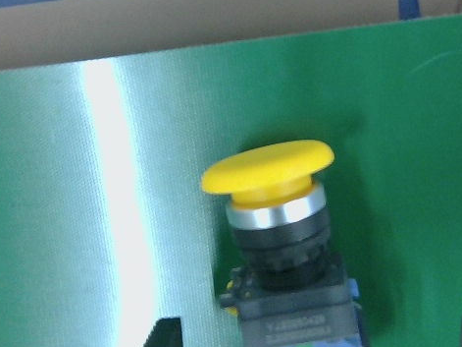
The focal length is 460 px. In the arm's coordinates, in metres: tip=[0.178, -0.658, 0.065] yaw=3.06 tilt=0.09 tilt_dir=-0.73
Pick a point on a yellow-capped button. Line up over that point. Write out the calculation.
Yellow-capped button: pixel (271, 175)
Spot straight below the gripper: (319, 325)
Gap right in the image ≈ -0.013 m
Gap up in the image ≈ 0.055 m
Image right, in the arm's axes = (cos(yaw), sin(yaw)) = (cos(3.06), sin(3.06)) = (-0.997, 0.082)
Image up, in the arm's axes = (-sin(yaw), cos(yaw)) = (-0.082, -0.997)
Move = gap right × image right + gap up × image up = -0.013 × (-0.997, 0.082) + 0.055 × (-0.082, -0.997) = (0.008, -0.056) m
New position = tip + move = (0.178, -0.658) + (0.008, -0.056) = (0.186, -0.714) m
Length of the move = √(0.008² + (-0.056)²) = 0.057 m
Lined up already (within 0.02 m)? 0.057 ≥ 0.02, so no
